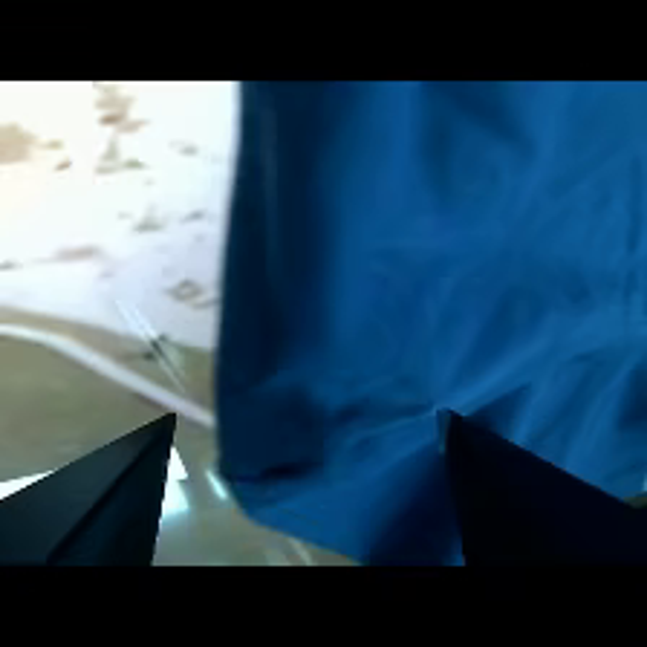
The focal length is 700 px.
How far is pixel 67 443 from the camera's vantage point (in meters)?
0.204

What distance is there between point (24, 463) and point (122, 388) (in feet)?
0.114

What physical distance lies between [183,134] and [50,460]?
10.1 cm

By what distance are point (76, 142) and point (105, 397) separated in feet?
0.247

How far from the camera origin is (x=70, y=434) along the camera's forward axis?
203 mm

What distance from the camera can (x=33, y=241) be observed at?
170 mm

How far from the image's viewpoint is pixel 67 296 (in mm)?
182

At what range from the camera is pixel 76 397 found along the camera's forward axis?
198 mm

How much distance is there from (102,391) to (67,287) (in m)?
0.036

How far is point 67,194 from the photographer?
16.9 cm

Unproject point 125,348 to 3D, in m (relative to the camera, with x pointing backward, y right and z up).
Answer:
(-0.199, -0.050, -0.004)

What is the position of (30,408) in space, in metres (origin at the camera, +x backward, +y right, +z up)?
(-0.193, -0.075, -0.021)

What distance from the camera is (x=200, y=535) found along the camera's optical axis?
254 mm

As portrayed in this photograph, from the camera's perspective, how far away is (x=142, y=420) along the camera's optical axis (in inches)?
8.44

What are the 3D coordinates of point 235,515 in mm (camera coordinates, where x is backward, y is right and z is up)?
(-258, -25, -68)

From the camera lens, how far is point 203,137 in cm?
17.8
